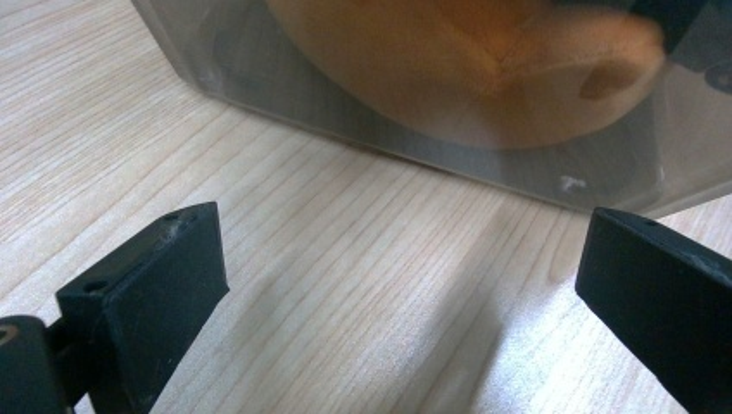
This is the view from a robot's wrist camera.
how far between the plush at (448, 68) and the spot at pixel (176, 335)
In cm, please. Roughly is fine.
8 centimetres.

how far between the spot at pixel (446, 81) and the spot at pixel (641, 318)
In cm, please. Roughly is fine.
7 centimetres.

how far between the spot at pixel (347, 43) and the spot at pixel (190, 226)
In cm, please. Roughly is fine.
6 centimetres.

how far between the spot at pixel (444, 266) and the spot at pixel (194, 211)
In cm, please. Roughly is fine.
8 centimetres.

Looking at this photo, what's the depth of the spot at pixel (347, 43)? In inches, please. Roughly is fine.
4 inches.

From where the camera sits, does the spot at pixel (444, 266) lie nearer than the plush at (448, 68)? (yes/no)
No.

